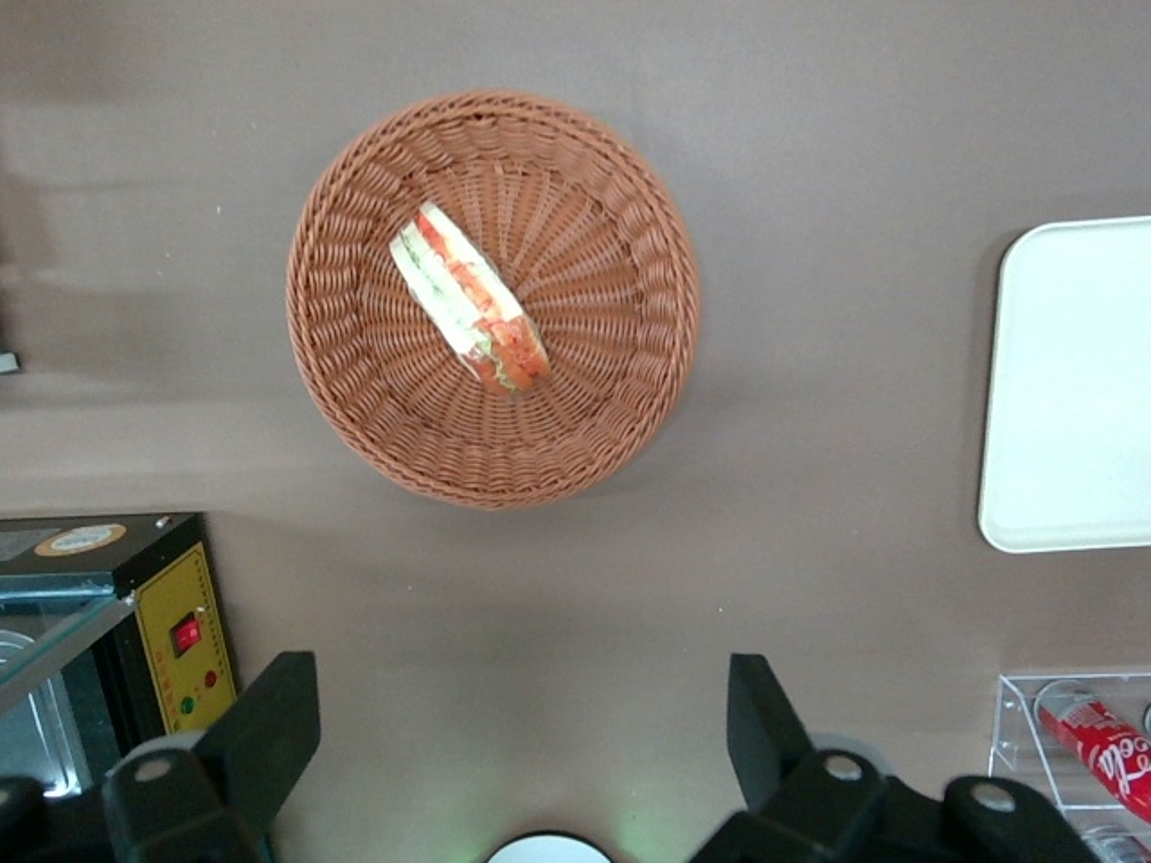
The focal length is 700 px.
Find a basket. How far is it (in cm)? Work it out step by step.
Position in the image: (601, 353)
Opposite edges: (492, 92), (492, 507)
Apparent size = 507 - 92 = 415 px
Actual size ≈ 29.1 cm
Distance = focal length · actual size / apparent size = 700 · 29.1 / 415 = 49.1 cm
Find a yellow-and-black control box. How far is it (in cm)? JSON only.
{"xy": [171, 622], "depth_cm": 54.2}
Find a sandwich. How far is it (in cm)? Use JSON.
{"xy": [468, 299], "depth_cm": 44.8}
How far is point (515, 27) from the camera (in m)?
0.491
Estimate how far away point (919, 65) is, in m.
0.490
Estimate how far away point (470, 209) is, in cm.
51.8
